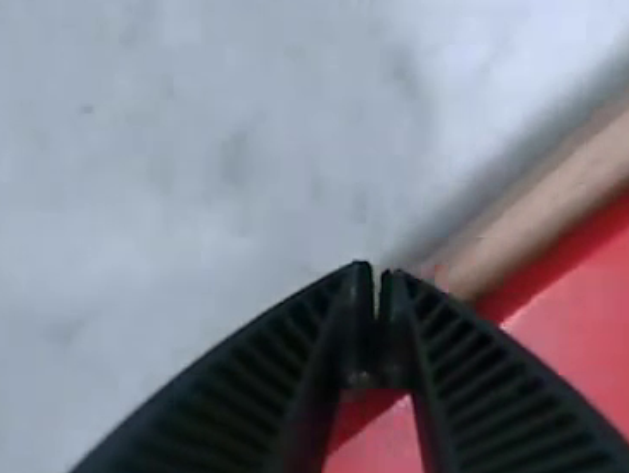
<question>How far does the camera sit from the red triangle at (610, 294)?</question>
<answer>4.9 inches</answer>
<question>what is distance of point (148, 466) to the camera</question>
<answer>3.5 inches</answer>
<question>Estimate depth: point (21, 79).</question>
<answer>5.0 inches</answer>
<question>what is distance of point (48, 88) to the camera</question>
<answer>5.0 inches</answer>
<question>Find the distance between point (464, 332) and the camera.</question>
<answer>4.2 inches</answer>
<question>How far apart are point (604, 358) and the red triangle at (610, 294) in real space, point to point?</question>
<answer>0.5 inches</answer>
